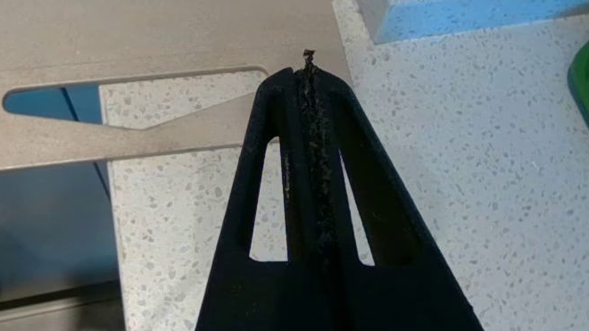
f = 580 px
Can you tell how far the adjoining countertop seen at (477, 212) is from the camera?
30.3 cm
Any idea how far the spot at pixel (488, 118) is from the adjoining countertop seen at (477, 212)?
5.8 cm
What is the direct line distance between the spot at pixel (102, 18) and the spot at pixel (360, 1)?
15.1 cm
How far is the spot at pixel (79, 105) from where the picture was taken?
29.6 cm
which one is more distant the spot at pixel (140, 230) or the spot at pixel (447, 116)
The spot at pixel (447, 116)
Which sits further from the lens, the spot at pixel (488, 118) or the spot at pixel (275, 235)?
The spot at pixel (488, 118)
How far does the spot at pixel (360, 1) lie from the point of view of this shot?
33.7 cm
